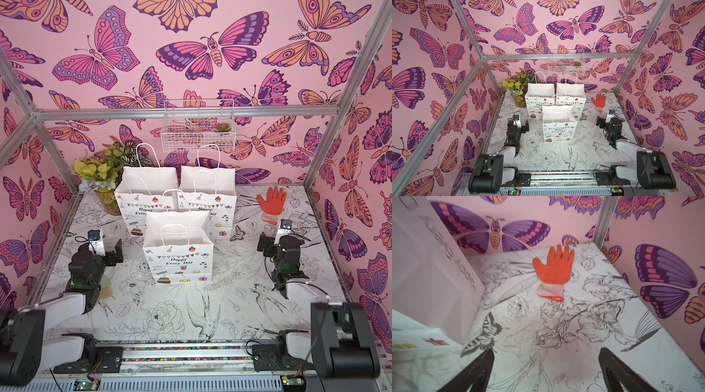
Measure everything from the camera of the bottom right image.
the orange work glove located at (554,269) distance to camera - 32.8 centimeters
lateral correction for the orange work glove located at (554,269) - right
